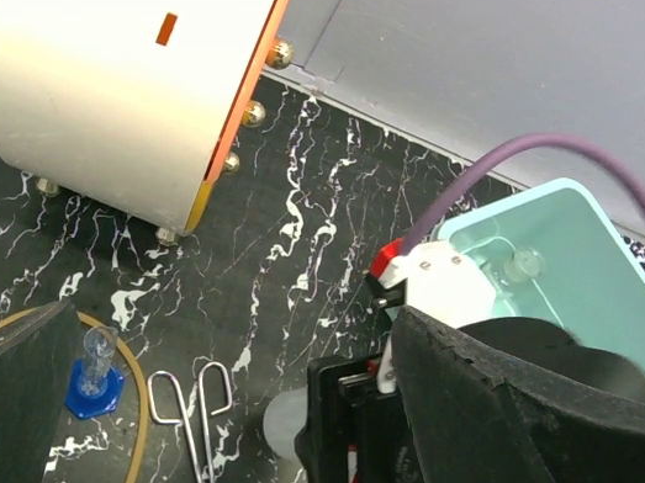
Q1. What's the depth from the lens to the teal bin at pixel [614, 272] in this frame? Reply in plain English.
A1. The distance from the camera to the teal bin at pixel [614, 272] is 57.3cm.

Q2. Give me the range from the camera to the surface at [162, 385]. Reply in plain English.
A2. The image puts the surface at [162, 385] at a depth of 46.7cm.

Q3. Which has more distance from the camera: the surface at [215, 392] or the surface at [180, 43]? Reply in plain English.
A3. Of the surface at [180, 43] and the surface at [215, 392], the more remote from the camera is the surface at [215, 392].

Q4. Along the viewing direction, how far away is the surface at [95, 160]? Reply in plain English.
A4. The estimated depth of the surface at [95, 160] from the camera is 37.5cm.

